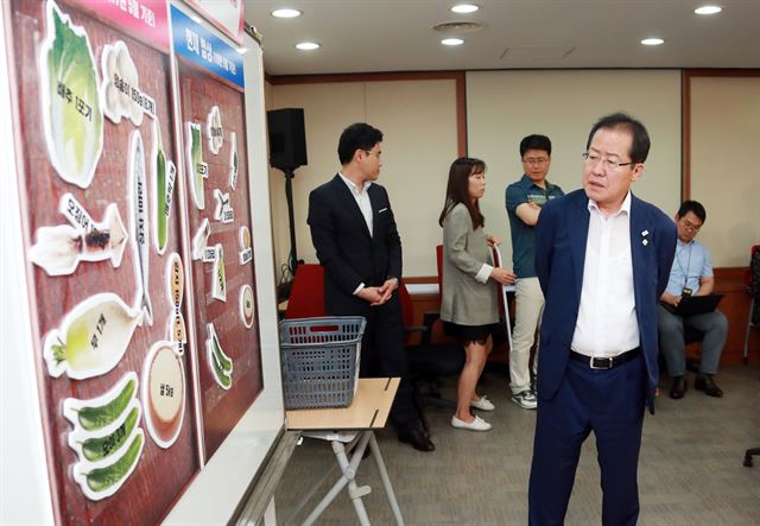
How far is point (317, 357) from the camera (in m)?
2.16
